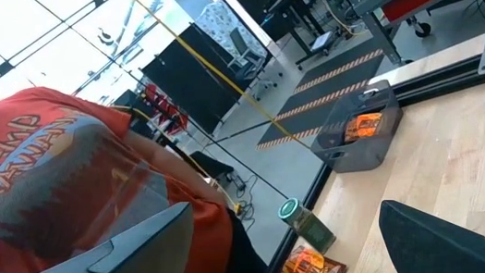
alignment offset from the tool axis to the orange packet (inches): right 3.2 / down 11.5
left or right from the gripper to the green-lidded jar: right
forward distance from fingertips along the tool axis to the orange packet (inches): 12.6
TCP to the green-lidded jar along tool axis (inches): 13.7
